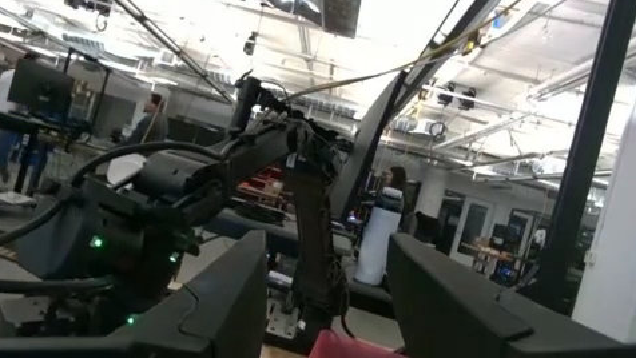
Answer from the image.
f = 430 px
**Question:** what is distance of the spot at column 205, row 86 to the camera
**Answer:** Approx. 520.3 centimeters

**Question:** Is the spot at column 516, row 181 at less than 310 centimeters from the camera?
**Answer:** No

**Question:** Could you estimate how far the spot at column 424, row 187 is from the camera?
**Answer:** Approx. 519.0 centimeters

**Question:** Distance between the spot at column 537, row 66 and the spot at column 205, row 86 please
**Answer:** Approx. 360.9 centimeters

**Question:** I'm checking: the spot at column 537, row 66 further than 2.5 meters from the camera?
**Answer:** Yes

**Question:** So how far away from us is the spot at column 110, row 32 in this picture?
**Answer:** Approx. 496.3 centimeters

